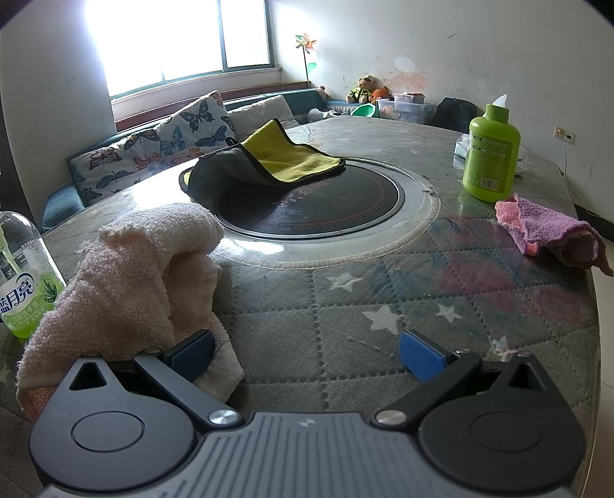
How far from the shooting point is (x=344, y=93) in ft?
7.540

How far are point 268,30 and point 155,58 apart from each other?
4.321 feet

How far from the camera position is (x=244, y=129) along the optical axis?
176.7 centimetres

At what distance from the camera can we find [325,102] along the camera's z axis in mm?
2350

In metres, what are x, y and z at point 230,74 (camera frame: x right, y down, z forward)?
(-0.739, -1.889, 2.265)

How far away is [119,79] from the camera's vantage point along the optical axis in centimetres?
163.6

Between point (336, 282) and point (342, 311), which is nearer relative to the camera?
point (342, 311)

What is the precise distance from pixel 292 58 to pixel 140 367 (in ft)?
10.477

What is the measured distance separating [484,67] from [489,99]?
24.9 centimetres

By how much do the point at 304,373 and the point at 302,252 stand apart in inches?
4.33

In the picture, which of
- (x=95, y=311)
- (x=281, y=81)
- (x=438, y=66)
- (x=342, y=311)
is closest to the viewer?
(x=95, y=311)

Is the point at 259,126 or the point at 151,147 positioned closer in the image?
the point at 151,147

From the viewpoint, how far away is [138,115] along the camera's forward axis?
1.582m

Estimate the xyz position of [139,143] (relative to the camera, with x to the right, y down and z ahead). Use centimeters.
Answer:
(-95.5, -70.6, 132.7)

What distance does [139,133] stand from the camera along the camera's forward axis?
1.320 meters

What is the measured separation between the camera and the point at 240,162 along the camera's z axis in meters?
0.326

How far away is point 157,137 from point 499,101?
1.684 m

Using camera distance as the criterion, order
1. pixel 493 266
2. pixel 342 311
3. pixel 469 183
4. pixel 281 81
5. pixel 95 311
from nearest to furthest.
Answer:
pixel 95 311
pixel 342 311
pixel 493 266
pixel 469 183
pixel 281 81

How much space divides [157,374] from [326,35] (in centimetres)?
292.8

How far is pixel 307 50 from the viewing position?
216.5 cm

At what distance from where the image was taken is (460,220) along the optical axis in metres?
0.252

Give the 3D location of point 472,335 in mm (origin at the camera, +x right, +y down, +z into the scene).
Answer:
(98, 41, 145)

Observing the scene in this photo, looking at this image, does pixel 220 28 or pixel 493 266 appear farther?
pixel 220 28
